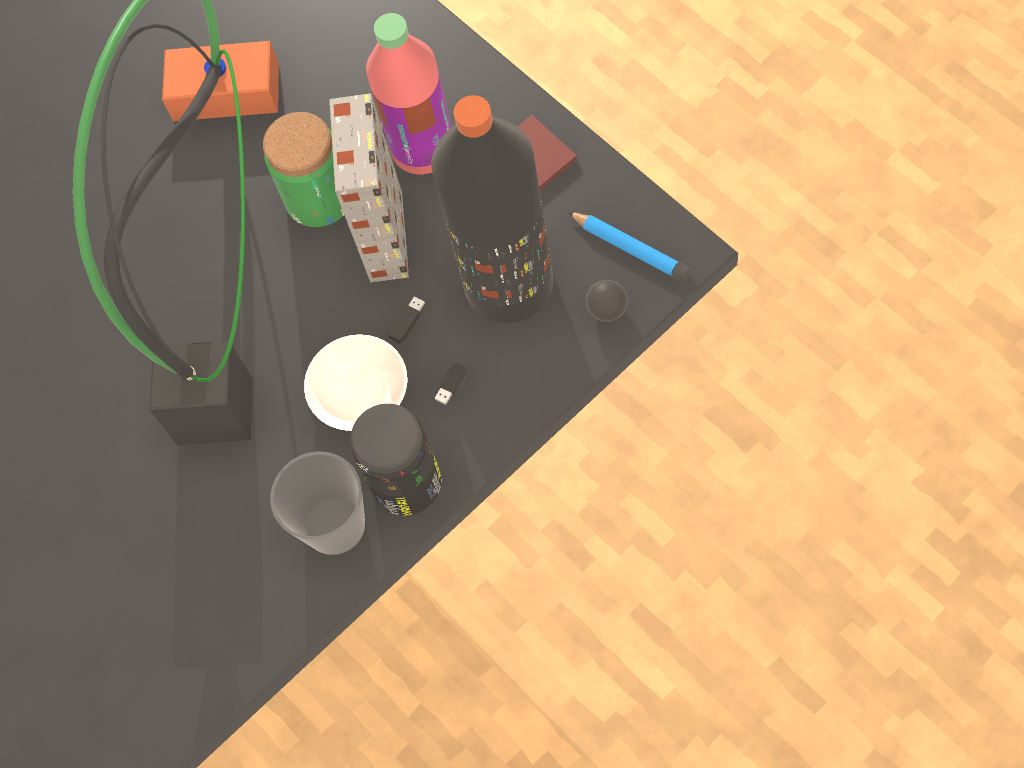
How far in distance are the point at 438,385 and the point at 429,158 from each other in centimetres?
23.7

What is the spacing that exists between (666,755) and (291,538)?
0.747 metres

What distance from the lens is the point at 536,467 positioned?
2.238 meters

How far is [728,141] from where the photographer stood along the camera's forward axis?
2408mm

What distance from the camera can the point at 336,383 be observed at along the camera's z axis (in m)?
1.583

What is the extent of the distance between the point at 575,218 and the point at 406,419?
1.036 ft

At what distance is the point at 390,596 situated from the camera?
218.6cm

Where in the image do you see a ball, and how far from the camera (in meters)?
(606, 300), 1.553 meters

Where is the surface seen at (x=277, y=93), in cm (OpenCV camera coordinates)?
(-24.5, -30.4, 171.7)

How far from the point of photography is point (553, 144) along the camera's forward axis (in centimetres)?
165.7

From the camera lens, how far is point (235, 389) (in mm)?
1524

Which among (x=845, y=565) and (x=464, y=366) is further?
(x=845, y=565)

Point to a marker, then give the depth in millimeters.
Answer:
(633, 246), 1598 millimeters

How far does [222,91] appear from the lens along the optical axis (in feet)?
5.503

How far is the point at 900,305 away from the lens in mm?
2281

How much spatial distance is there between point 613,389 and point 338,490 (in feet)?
2.663

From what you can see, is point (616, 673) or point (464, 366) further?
point (616, 673)

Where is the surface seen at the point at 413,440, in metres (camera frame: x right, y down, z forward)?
(-0.085, 0.049, 1.419)

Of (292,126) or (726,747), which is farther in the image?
(726,747)
